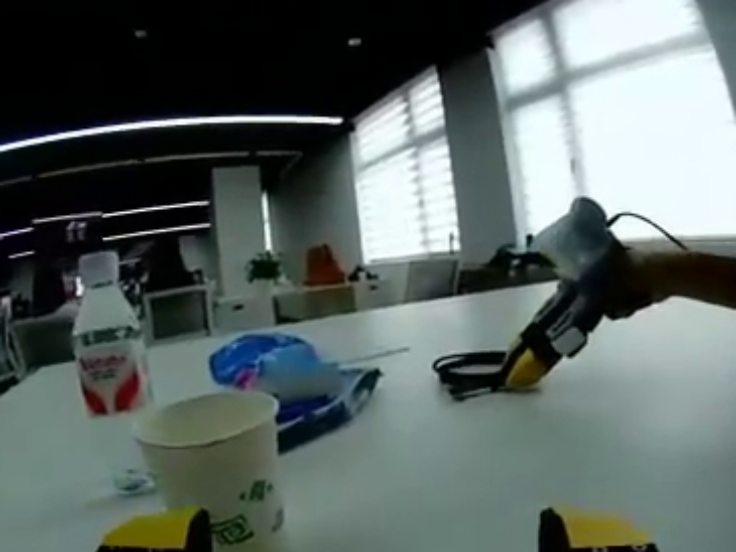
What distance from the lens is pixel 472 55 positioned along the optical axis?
3337mm

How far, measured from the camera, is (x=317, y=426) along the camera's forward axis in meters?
0.365

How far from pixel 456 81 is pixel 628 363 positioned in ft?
12.147

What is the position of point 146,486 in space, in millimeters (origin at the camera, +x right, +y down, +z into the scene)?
(-170, 154, 262)

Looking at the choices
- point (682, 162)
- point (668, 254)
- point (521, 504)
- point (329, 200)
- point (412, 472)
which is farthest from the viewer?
point (329, 200)

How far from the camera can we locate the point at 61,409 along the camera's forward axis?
1.600 ft

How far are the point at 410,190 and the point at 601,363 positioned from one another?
4.115m

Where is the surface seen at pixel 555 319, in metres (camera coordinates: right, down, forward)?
(0.204, 0.044, 0.431)

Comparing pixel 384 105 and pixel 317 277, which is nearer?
pixel 317 277

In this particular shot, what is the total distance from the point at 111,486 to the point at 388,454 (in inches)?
9.07

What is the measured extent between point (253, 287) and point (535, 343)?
4.087 metres

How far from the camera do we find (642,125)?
2.083 meters

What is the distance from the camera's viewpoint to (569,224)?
0.375 m

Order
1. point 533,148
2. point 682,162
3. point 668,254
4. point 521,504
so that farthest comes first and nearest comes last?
1. point 533,148
2. point 682,162
3. point 668,254
4. point 521,504

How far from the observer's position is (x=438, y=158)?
4.000 meters

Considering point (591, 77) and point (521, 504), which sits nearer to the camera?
point (521, 504)

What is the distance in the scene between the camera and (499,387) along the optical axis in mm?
429

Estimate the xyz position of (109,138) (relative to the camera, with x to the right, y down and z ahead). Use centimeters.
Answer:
(-303.4, -169.3, 418.9)

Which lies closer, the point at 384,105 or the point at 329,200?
the point at 384,105

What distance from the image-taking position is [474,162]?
350.3 centimetres

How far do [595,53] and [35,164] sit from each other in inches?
232.68

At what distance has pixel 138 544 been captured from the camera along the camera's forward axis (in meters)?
0.076

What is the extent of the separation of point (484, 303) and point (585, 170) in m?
1.920
